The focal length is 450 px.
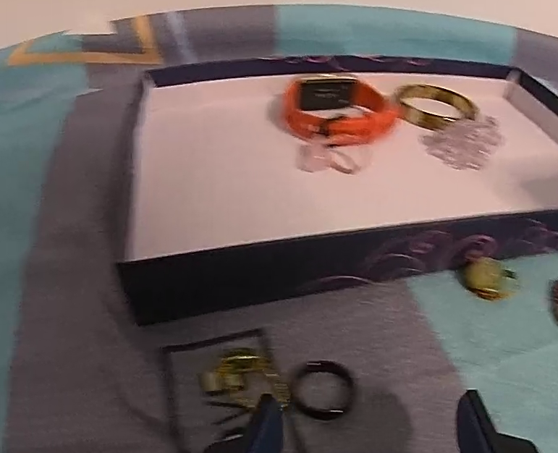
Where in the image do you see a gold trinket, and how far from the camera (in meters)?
[242,375], 0.145 meters

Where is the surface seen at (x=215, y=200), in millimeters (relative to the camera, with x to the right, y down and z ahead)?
(-31, -13, 215)

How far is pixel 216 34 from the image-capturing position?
358mm

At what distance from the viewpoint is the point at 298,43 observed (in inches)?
14.76

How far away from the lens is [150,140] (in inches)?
10.26

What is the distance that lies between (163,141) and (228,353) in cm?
15.2

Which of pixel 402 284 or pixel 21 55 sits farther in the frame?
pixel 21 55

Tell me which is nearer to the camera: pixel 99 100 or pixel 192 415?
pixel 192 415

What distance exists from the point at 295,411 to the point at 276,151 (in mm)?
152

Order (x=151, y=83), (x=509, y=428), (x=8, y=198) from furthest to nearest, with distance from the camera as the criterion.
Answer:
(x=151, y=83), (x=8, y=198), (x=509, y=428)

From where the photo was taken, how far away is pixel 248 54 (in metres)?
0.374

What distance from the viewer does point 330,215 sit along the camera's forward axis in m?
0.208

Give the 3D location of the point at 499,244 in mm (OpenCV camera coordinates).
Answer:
(95, 6, 176)

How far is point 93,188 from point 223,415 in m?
0.148

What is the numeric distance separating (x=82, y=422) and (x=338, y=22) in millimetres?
363

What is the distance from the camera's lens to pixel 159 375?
0.145 metres

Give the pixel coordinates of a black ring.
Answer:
(323, 391)

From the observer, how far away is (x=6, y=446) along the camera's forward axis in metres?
0.120

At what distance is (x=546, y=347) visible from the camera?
0.150 m
